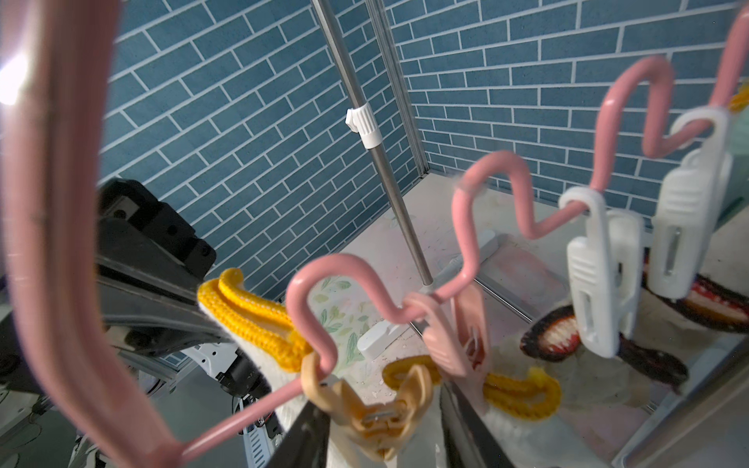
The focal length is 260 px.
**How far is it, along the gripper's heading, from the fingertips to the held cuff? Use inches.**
0.9 inches.

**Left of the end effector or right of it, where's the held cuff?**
Left.

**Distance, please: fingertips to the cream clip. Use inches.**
0.5 inches.

